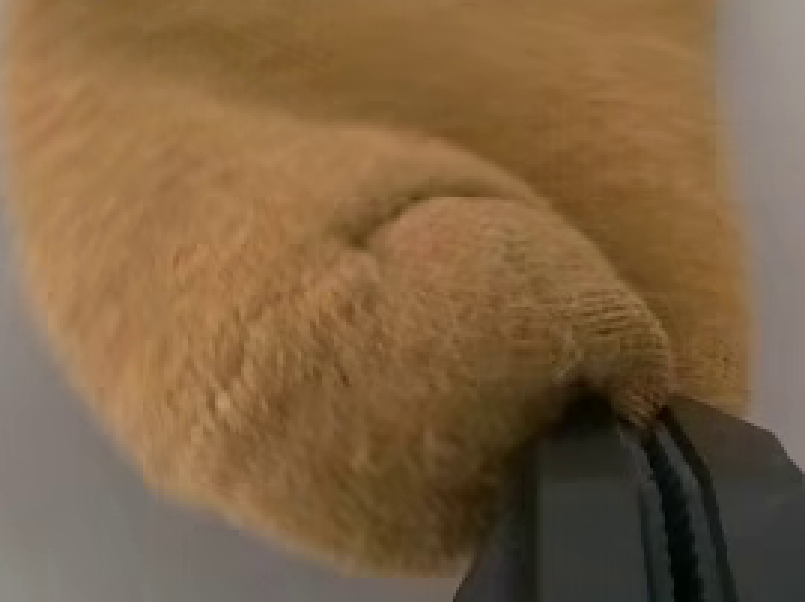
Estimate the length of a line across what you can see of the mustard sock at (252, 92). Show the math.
Physical span: about 7.4 cm
Edge pixels: (1, 87), (713, 102)
Span in the image = sqrt((713 - 1)^2 + (102 - 87)^2) = 712 px
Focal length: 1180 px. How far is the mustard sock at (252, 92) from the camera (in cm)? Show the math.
Depth = focal length * physical span / span in the image = 1180 * 7.4 / 712 = 12.3 cm
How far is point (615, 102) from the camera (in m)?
0.127
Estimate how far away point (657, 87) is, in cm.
13.1
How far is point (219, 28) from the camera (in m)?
0.114
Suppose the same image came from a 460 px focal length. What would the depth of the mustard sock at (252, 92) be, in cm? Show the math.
Depth = focal length * physical span / span in the image = 460 * 7.4 / 712 = 4.8 cm
